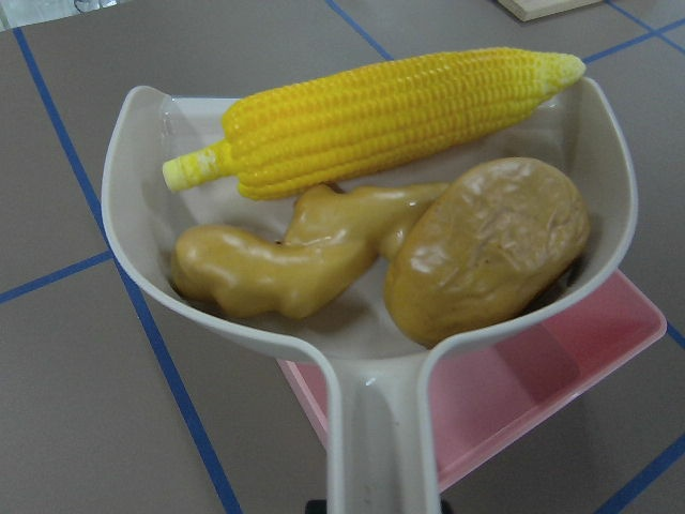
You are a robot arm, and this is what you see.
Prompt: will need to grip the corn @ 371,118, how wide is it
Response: 4.0 cm

